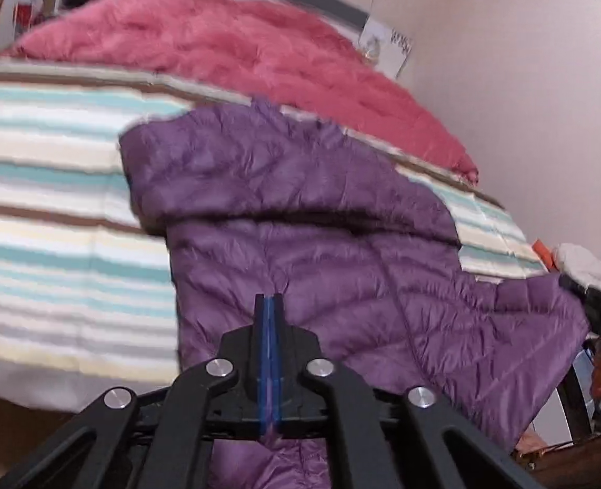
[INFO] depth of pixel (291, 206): 36.4 cm
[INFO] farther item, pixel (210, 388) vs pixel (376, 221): pixel (376, 221)
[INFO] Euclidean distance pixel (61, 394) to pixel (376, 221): 41.0 cm
